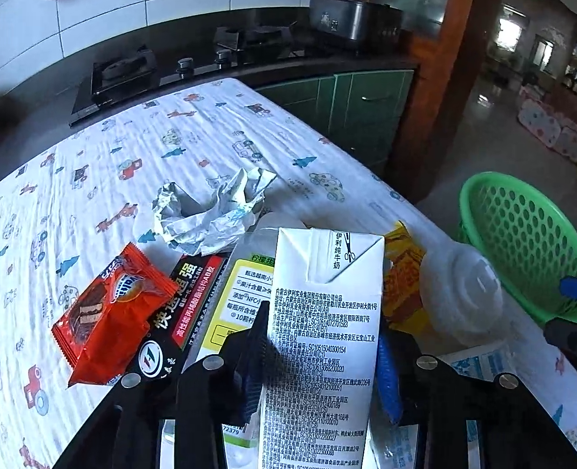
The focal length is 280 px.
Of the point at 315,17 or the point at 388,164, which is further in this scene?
the point at 388,164

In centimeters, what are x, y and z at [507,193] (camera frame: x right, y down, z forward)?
(36.5, -7.2, 36.8)

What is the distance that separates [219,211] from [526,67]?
595.2 centimetres

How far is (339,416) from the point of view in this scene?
0.278ft

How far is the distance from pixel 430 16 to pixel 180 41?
95.0 centimetres

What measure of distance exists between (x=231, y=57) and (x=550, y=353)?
2.823 feet

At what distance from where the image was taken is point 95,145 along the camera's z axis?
353 millimetres

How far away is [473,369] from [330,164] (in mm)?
255

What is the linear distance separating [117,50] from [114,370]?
1045 mm

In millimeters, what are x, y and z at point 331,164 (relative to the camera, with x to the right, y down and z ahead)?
(48, -82, 318)

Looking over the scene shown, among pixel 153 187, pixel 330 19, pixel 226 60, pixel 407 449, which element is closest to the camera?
pixel 407 449

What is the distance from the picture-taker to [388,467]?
0.098m

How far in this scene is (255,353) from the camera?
89 millimetres

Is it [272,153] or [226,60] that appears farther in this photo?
[226,60]

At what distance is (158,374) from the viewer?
0.147 metres

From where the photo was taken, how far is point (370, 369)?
8.8 cm

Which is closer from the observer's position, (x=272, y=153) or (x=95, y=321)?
(x=95, y=321)

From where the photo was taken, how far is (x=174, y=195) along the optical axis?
0.182m

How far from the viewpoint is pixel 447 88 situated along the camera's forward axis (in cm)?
82.7

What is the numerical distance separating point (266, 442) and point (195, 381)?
0.043 meters

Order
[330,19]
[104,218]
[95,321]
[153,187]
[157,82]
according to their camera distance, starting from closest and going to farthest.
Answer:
[95,321] → [104,218] → [153,187] → [157,82] → [330,19]

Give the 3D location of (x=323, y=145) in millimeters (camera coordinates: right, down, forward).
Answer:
(42, -112, 342)

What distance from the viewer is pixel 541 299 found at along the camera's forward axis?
33.2cm
